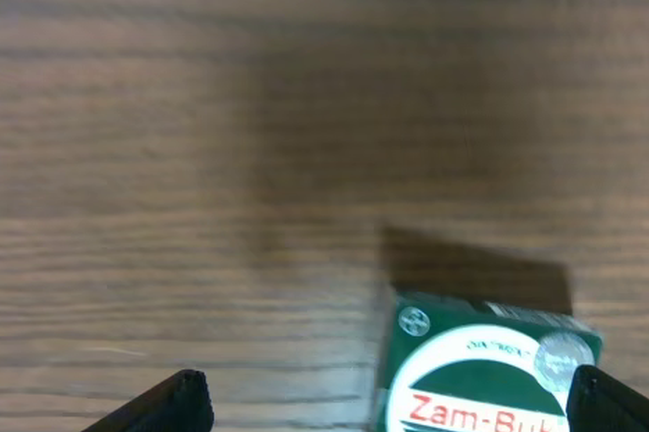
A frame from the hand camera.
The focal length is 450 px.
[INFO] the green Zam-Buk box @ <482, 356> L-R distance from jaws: Right by 31 millimetres.
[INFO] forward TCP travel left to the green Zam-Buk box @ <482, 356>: 30 millimetres.
